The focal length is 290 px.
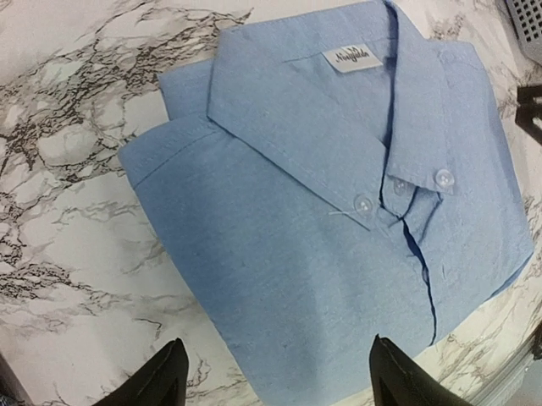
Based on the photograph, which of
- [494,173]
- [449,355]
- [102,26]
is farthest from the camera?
[449,355]

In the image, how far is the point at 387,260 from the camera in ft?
0.490

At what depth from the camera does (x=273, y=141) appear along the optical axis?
13.0 cm

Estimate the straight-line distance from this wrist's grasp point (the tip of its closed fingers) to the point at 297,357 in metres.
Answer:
0.059

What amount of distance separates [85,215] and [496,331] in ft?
1.327

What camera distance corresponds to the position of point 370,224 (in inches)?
5.67

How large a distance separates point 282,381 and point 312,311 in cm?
5.0

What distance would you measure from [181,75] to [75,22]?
0.090 m

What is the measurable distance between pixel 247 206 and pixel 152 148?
0.053m

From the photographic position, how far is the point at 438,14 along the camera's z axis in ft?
0.639

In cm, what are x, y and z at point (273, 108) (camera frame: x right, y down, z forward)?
(-0.2, -4.7, 13.0)

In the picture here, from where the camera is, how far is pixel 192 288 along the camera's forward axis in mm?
138

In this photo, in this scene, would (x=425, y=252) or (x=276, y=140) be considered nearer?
(x=276, y=140)

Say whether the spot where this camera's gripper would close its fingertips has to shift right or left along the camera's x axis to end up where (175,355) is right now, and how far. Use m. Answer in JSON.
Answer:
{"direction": "left", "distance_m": 0.033}

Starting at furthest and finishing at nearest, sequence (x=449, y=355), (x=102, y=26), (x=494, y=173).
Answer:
(x=449, y=355), (x=494, y=173), (x=102, y=26)

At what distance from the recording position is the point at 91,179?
136 millimetres

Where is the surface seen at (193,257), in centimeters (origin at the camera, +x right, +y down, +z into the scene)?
(-4.0, 2.4, 13.4)

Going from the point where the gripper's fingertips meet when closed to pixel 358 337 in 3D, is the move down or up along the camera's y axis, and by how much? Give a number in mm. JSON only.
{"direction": "down", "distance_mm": 21}

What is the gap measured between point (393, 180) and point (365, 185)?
0.076 ft

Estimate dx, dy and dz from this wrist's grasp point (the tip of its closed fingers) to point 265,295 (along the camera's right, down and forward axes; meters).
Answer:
(-0.006, -0.010, 0.045)

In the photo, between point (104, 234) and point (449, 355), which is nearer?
point (104, 234)

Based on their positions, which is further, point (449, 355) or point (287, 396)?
point (449, 355)

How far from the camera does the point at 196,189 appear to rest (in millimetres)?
129

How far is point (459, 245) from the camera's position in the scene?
16.5cm

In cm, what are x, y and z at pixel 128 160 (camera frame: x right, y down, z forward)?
(-7.1, -2.3, 12.4)

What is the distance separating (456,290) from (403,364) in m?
0.130

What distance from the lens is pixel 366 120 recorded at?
0.496 ft
